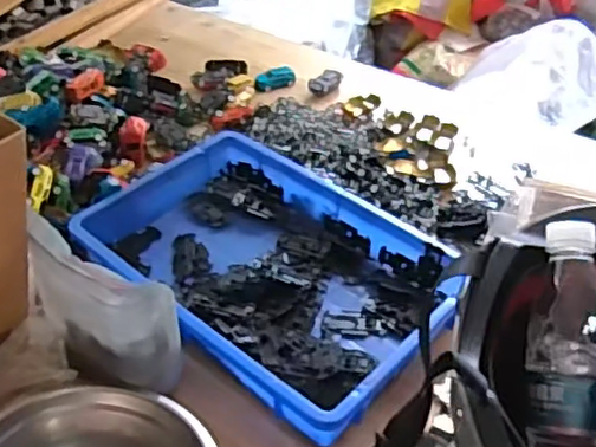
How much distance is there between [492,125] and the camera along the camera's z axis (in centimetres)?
104.6

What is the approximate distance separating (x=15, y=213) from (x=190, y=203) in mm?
315

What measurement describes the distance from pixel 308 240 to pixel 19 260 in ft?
1.06

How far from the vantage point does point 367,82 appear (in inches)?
44.37

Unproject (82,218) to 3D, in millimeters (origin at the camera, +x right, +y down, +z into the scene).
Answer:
(-235, -7, 798)

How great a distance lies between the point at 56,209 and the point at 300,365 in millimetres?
332

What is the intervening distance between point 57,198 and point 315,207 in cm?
29.3

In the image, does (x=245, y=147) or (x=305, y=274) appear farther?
(x=245, y=147)

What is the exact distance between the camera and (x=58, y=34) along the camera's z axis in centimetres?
116.2

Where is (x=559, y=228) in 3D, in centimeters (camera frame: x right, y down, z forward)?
(18.6, 0.3, 52.7)

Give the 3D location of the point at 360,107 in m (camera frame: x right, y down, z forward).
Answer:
(0.089, -0.169, 1.052)

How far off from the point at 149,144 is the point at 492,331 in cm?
62.3

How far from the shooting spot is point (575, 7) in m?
2.24

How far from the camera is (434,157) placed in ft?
3.19

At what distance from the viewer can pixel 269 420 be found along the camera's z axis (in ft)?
2.19

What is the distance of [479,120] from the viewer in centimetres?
105.5

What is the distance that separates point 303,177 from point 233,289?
17.4cm

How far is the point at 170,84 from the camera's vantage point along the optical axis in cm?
107.9

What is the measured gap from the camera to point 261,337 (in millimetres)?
727
